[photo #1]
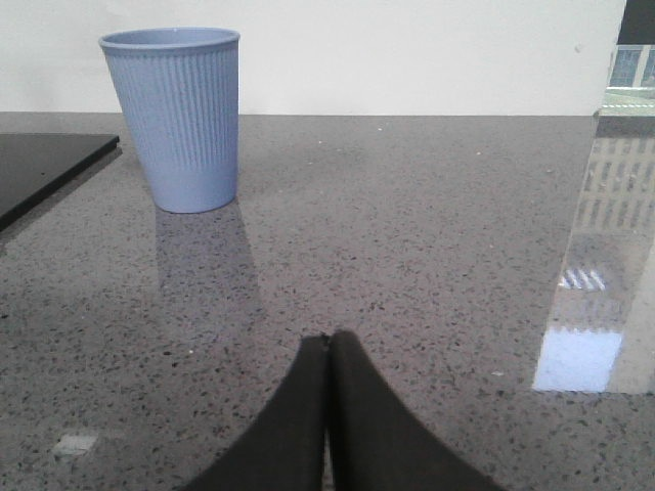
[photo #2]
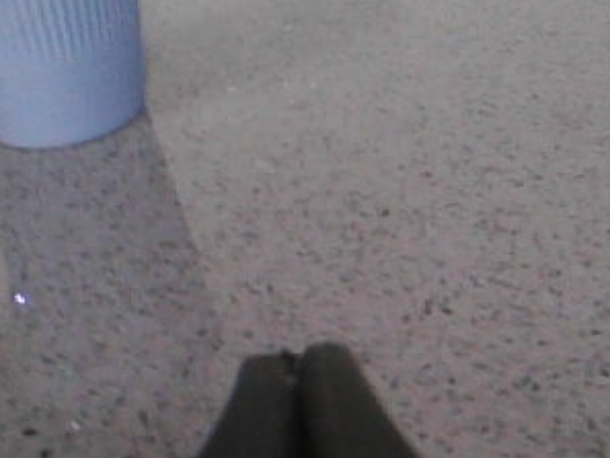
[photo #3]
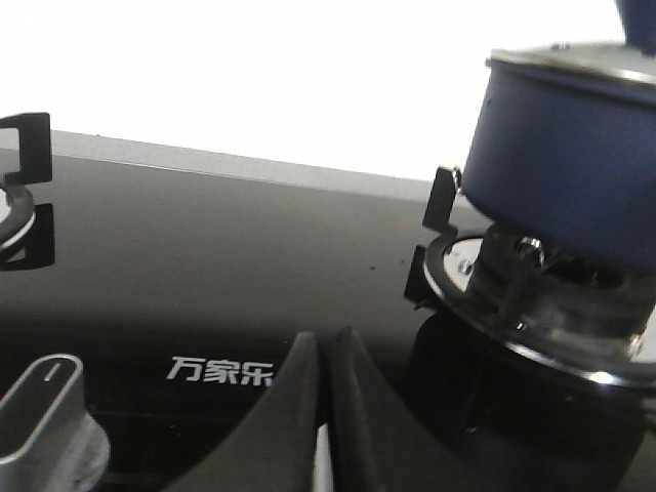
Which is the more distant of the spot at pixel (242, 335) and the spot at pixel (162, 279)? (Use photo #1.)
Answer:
spot at pixel (162, 279)
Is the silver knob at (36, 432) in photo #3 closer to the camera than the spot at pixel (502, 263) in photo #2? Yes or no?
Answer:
yes
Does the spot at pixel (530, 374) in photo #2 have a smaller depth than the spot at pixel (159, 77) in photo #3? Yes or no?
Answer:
yes
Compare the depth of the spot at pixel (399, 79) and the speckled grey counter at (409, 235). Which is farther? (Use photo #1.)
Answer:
spot at pixel (399, 79)
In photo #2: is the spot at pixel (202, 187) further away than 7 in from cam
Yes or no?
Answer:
yes
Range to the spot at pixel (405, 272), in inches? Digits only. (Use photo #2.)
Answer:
10.1
